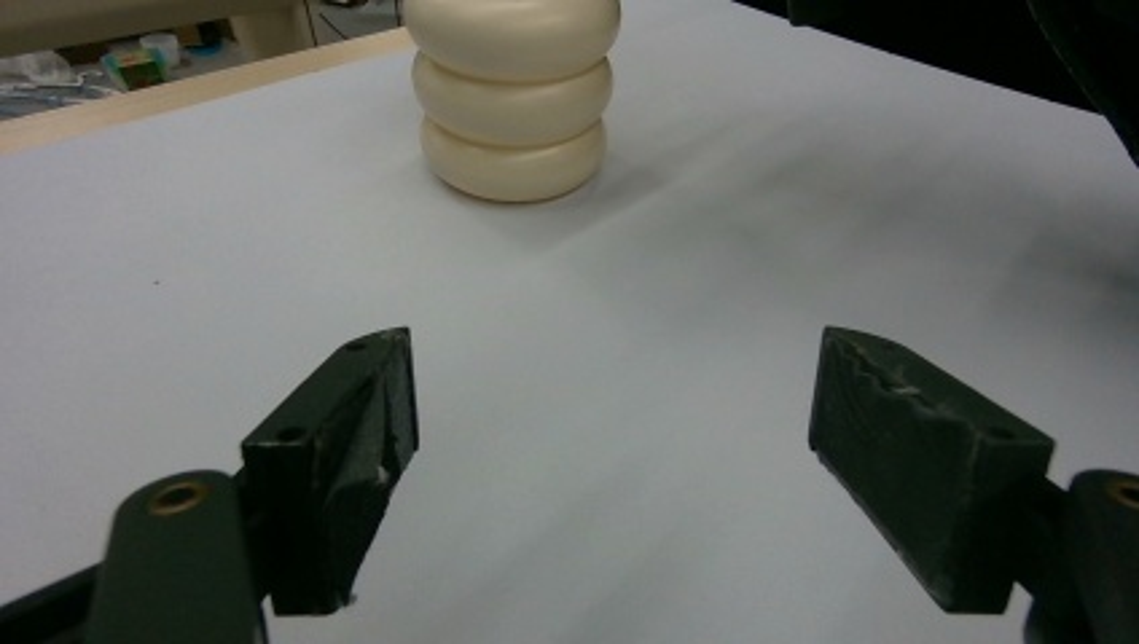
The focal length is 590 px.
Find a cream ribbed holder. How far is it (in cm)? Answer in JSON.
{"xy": [511, 73], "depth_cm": 25.6}
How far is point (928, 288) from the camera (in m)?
0.28
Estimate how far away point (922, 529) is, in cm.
7.4
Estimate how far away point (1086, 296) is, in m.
0.28
